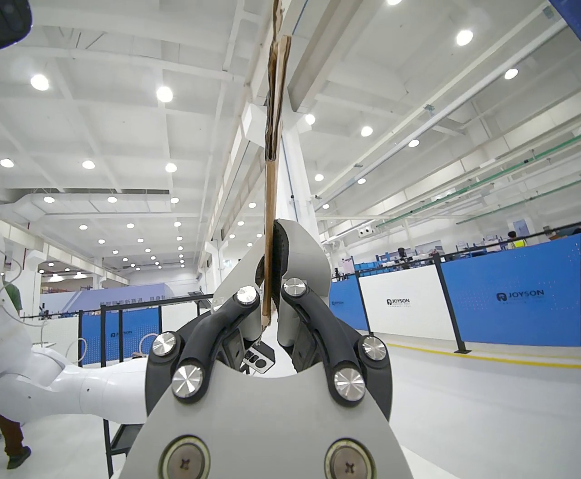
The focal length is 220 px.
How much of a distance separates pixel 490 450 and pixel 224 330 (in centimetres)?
187.7

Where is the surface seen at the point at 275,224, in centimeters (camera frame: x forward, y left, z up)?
(12.0, 0.2, 0.6)

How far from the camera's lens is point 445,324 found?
2525 millimetres

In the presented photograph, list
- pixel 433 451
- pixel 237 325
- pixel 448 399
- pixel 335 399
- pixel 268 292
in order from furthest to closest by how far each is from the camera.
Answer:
1. pixel 448 399
2. pixel 433 451
3. pixel 268 292
4. pixel 237 325
5. pixel 335 399

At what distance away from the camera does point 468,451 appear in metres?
1.045

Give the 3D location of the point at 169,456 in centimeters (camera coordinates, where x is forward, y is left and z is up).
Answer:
(4.5, 2.3, -4.8)

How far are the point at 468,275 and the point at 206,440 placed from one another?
10.296ft

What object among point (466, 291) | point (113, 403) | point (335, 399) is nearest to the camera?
point (335, 399)

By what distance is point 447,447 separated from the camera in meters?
1.117

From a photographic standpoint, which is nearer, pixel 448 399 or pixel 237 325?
pixel 237 325

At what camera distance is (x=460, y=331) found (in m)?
2.371

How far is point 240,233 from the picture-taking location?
5901mm

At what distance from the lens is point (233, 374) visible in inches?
2.41

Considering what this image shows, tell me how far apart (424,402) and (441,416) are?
211 mm

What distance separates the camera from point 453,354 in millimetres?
2236

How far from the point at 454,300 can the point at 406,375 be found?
107.4 cm

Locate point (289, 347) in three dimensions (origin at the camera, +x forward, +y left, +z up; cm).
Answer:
(9.8, -0.5, -5.1)

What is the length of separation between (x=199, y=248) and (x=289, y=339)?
6.419 meters

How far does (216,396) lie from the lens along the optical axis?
5.6 cm

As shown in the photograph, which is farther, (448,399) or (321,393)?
(448,399)

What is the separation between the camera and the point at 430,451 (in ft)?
3.716

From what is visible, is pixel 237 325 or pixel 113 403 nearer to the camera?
pixel 237 325

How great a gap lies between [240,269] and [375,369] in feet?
0.222
